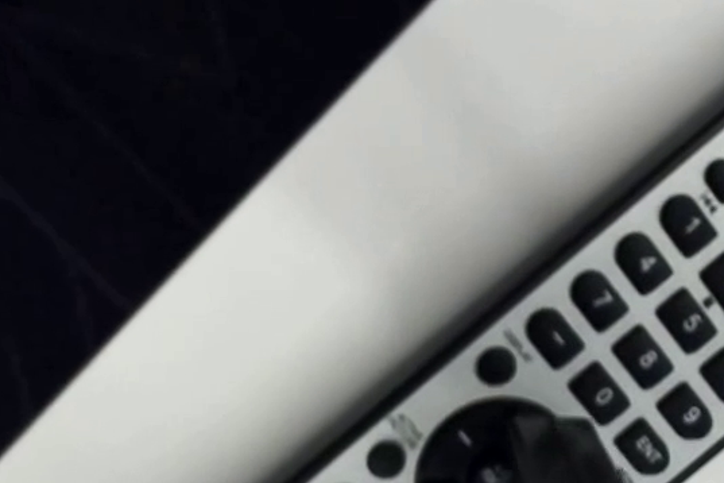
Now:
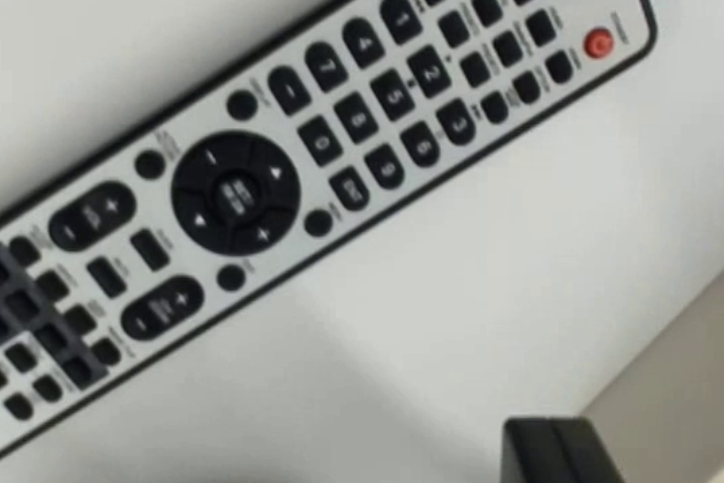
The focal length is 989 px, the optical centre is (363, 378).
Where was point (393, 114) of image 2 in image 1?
[689, 344]
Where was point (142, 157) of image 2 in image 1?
[375, 451]
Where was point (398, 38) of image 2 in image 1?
[686, 249]
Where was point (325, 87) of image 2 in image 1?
[600, 325]
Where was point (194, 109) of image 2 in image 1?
[437, 381]
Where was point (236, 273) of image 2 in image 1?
out of view
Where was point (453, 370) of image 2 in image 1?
out of view
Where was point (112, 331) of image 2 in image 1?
out of view
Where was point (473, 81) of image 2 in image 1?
out of view
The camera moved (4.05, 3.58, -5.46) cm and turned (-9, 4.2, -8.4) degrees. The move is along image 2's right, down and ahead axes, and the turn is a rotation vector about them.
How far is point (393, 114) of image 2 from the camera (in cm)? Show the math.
Same point in image 1: (689, 344)
Lens distortion: small
Corrected for the turn = (689, 344) rotated by (9, -4.2, 8.4) degrees = (627, 232)
Disparity in x = 627 − 393 = 234 px
Pixels from centre = 627 − 363 = 264 px
Depth = (focal length × move right − pixels from centre × move ahead) / disparity = (989 × 4.05 − 264 × (-5.46)) / 234 = (4005.45 − (-1441.44)) / 234 = 5446.89 / 234 = 23.3 cm
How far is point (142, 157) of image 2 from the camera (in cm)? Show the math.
Same point in image 1: (375, 451)
Lens distortion: small
Corrected for the turn = (375, 451) rotated by (9, -4.2, 8.4) degrees = (303, 291)
Disparity in x = 303 − 142 = 161 px
Pixels from centre = 303 − 363 = -60 px
Depth = (focal length × move right − pixels from centre × move ahead) / disparity = (989 × 4.05 − (-60) × (-5.46)) / 161 = (4005.45 − 327.6) / 161 = 3677.85 / 161 = 22.8 cm
